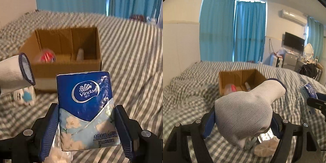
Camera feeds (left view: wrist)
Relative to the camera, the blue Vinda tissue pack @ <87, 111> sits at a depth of 4.3 in.
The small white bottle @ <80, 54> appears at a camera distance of 17.5 in.
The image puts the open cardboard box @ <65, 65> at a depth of 11.4 in.
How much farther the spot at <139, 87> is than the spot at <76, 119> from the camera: 9.3 in.
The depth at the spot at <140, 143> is 2.7 in.
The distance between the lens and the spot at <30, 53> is 15.7 in.
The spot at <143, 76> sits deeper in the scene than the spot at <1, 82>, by 8.1 in.
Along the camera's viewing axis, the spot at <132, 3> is 75.5 in out.
